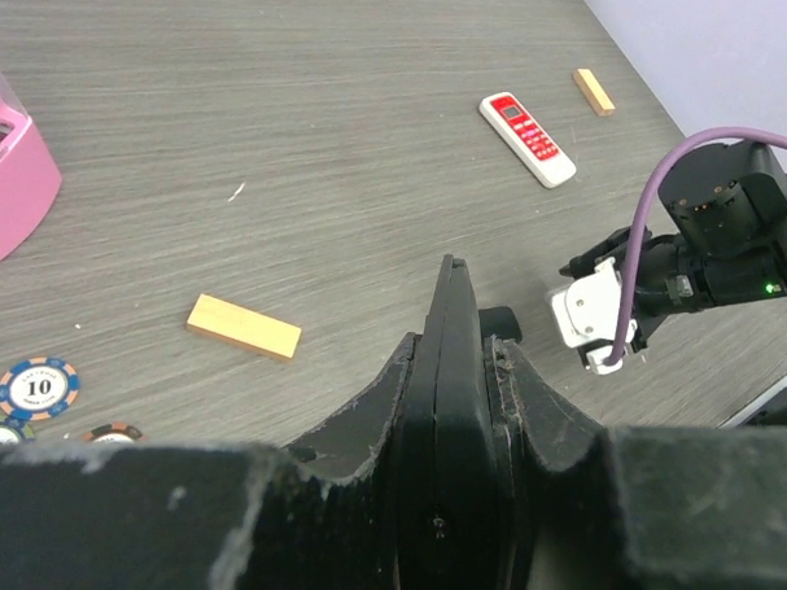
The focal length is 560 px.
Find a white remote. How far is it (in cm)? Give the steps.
Location: (506, 113)
Edges: (489, 96), (563, 181)
Size in pixels = √((563 − 489)² + (181 − 96)²) = 113 px
Physical size ≈ 13.4 cm
Depth = focal length × physical size / size in pixels = 560 × 13.4 / 113 = 66.4 cm
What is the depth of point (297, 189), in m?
0.498
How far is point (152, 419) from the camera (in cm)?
36.0
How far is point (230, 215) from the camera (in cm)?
45.6
